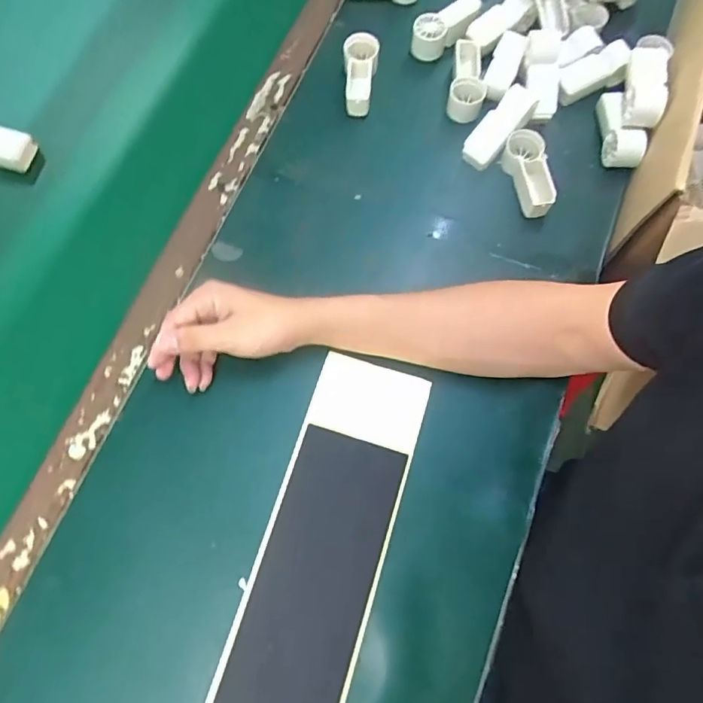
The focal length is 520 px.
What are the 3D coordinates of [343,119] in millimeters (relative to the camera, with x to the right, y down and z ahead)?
(-9, -275, 613)

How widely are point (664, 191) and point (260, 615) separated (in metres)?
0.53

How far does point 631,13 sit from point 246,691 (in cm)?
86.4

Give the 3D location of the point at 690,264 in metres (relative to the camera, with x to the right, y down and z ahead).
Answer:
(0.229, -0.059, 0.350)

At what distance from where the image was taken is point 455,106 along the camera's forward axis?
1.931ft

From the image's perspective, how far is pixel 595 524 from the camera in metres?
0.40

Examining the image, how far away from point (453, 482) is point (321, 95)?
468 millimetres

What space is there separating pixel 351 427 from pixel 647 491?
25.8 centimetres

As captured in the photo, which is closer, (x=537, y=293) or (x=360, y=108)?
(x=537, y=293)

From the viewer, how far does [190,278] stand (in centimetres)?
55.3

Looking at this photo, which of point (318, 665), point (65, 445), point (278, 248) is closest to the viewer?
point (318, 665)

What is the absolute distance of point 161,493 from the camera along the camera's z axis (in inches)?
19.03

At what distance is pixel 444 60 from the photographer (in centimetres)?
63.3

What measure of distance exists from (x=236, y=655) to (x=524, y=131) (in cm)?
58.7

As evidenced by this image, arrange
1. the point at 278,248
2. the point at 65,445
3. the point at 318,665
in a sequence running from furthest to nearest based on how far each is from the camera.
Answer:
the point at 278,248 → the point at 65,445 → the point at 318,665

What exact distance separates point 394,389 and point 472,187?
9.77 inches

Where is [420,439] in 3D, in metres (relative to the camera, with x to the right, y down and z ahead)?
(0.066, 0.085, 0.501)

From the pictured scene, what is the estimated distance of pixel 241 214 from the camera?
0.56 m

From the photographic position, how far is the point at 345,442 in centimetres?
49.0

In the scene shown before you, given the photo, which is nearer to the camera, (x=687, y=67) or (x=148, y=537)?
(x=148, y=537)

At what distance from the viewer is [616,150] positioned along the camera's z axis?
56.0cm

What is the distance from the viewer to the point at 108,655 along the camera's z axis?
0.45 m

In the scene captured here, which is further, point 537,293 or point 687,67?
point 687,67
